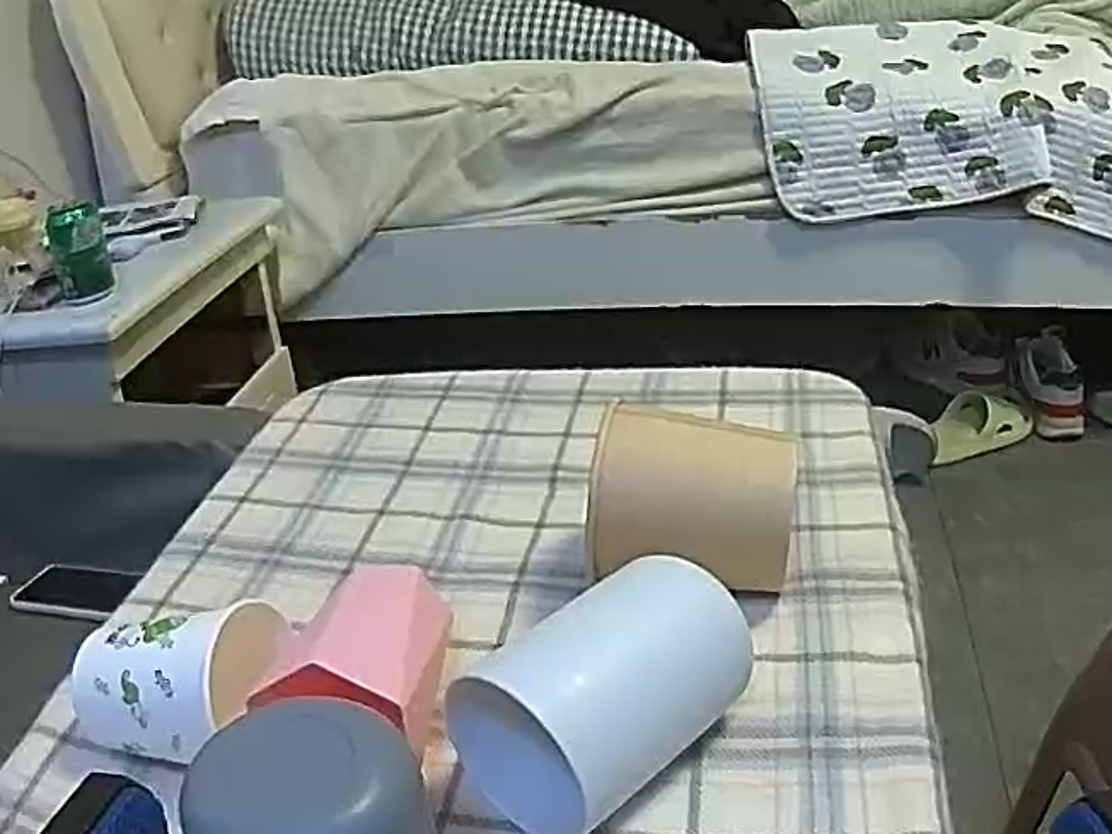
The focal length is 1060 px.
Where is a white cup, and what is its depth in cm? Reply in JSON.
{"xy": [606, 693], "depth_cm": 34.8}
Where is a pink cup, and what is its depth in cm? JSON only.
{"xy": [357, 643], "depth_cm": 37.8}
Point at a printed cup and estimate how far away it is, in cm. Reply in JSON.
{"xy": [167, 679], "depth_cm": 36.9}
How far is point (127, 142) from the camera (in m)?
1.446
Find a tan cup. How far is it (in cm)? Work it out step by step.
Pixel: (695, 490)
Opposite edges: (589, 490), (795, 510)
Size in the image = √((795 − 589)² + (510 − 490)²) = 207 px
Real size ≈ 8.9 cm
Depth = focal length × real size ÷ size in the image = 1060 × 8.9 ÷ 207 = 45.6 cm
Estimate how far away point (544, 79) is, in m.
1.458
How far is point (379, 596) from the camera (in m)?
0.415
